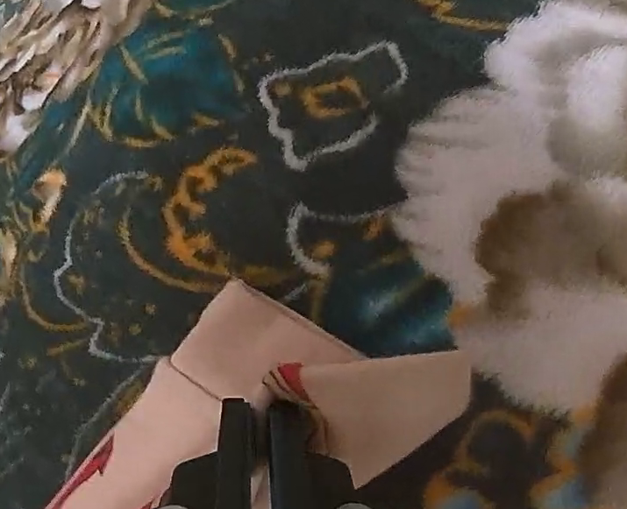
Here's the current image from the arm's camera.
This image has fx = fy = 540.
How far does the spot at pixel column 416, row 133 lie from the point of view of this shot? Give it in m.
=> 0.153 m
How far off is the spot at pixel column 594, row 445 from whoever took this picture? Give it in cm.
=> 10.7 cm
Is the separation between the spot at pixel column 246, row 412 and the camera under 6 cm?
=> no
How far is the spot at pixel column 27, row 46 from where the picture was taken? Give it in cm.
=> 31.4 cm
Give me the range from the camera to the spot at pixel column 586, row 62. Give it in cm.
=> 13.4 cm
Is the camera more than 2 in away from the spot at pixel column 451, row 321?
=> yes
